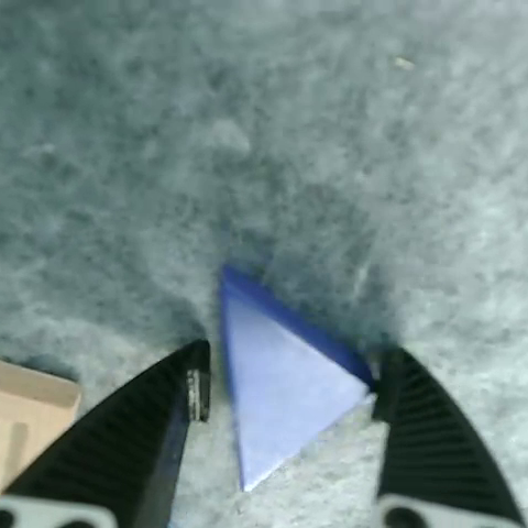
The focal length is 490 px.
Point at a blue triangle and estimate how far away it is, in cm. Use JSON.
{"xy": [294, 380], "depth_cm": 11.0}
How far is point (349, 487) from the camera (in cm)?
14.5
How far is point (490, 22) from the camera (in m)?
0.086
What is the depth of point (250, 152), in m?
0.098
